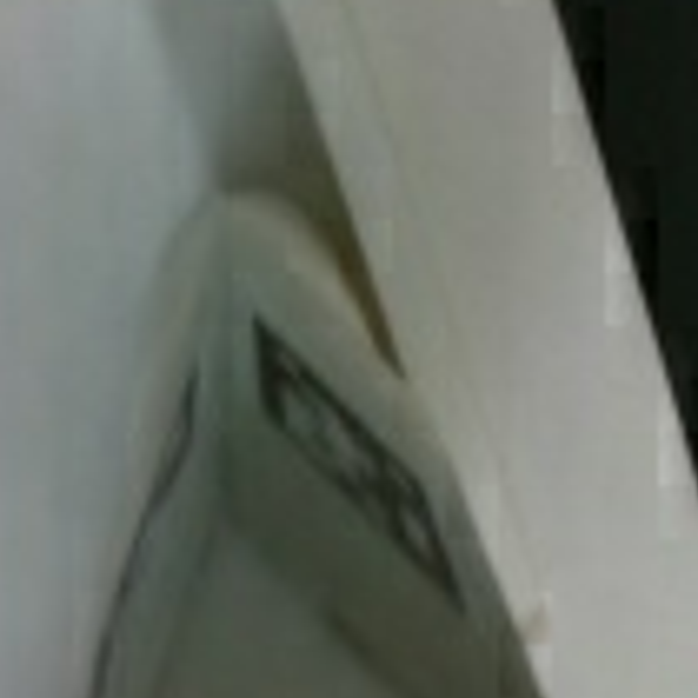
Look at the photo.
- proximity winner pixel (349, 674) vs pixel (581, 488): pixel (349, 674)
